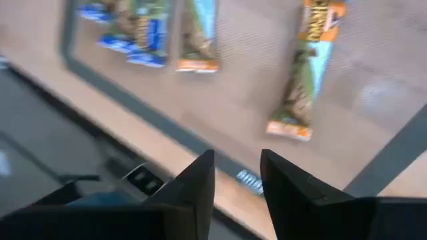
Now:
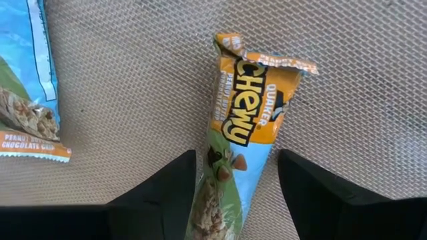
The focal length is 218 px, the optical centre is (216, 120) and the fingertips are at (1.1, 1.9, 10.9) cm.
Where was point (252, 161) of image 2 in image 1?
[322, 51]
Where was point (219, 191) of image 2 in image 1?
[301, 70]
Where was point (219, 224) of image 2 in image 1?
[301, 93]
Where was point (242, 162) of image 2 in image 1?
[316, 51]
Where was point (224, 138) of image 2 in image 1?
[306, 41]
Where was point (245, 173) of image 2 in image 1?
[318, 58]
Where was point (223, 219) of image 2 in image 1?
[304, 89]
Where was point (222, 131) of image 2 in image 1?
[305, 37]
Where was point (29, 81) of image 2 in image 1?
[207, 27]
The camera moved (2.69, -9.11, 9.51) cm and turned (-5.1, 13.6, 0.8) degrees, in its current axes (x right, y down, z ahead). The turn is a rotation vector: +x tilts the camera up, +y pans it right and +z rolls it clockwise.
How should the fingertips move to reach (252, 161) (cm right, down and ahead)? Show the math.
Same point in image 1: (322, 51)
Lens distortion: small
With the camera's turn undone = (322, 51) rotated by (5.1, -13.6, -0.8) degrees = (265, 34)
Parallax in y = 34 - 161 = -127 px
Pixels from centre = 34 - 120 = -86 px
Depth = (focal length · move down - pixels from centre · move ahead) / parallax = (218 · (-9.11) - (-86) · 9.51) / (-127) = (-1985.98 - (-817.86)) / (-127) = -1168.12 / (-127) = 9.2 cm
Right of the camera = (x - centre x) · depth / focal length = (252 - 216) · 9.2 / 218 = 1.5 cm
Down from the camera = (y - centre y) · depth / focal length = (161 - 120) · 9.2 / 218 = 1.7 cm
From the fingertips = (right, down, depth) - fingertips = (1.5, 1.7, 9.2) - (1.1, 1.9, 10.9) = (0.4, -0.2, -1.7) cm
Is that point where the fingertips would close? yes
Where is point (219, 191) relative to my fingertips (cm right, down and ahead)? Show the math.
Same point in image 1: (301, 70)
Lens distortion: small
With the camera's turn undone = (301, 70) rotated by (5.1, -13.6, -0.8) degrees = (246, 52)
Parallax in y = 52 - 191 = -139 px
Pixels from centre = 52 - 120 = -68 px
Depth = (focal length · move down - pixels from centre · move ahead) / parallax = (218 · (-9.11) - (-68) · 9.51) / (-139) = (-1985.98 - (-646.68)) / (-139) = -1339.3 / (-139) = 9.6 cm
Right of the camera = (x - centre x) · depth / focal length = (219 - 216) · 9.6 / 218 = 0.1 cm
Down from the camera = (y - centre y) · depth / focal length = (191 - 120) · 9.6 / 218 = 3.1 cm
From the fingertips = (right, down, depth) - fingertips = (0.1, 3.1, 9.6) - (1.1, 1.9, 10.9) = (-1.0, 1.2, -1.3) cm
Is that point where the fingertips would close? yes
